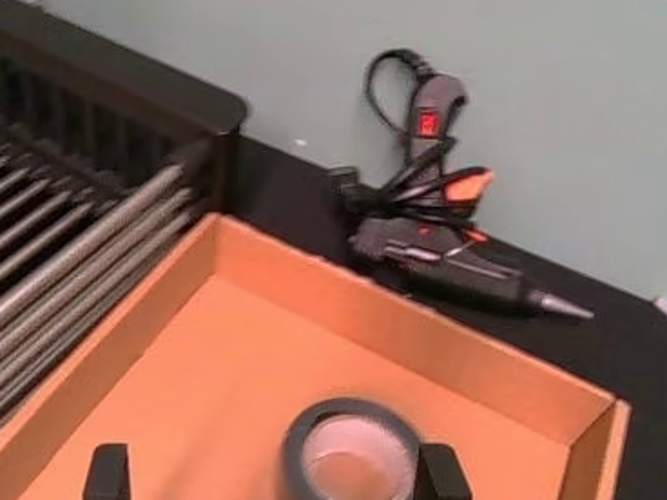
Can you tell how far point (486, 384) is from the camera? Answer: Roughly 332 mm.
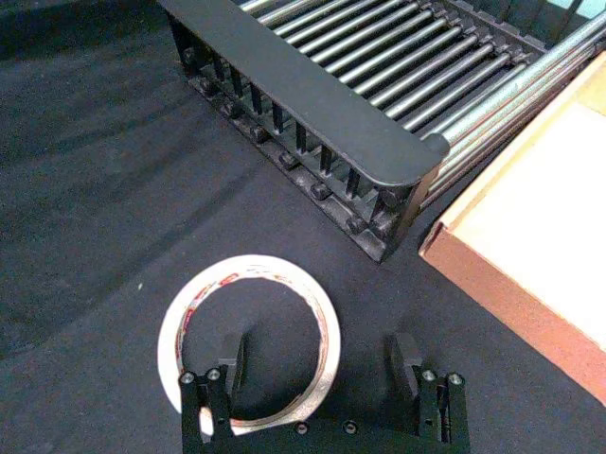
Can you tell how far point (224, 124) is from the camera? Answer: Roughly 280 mm.
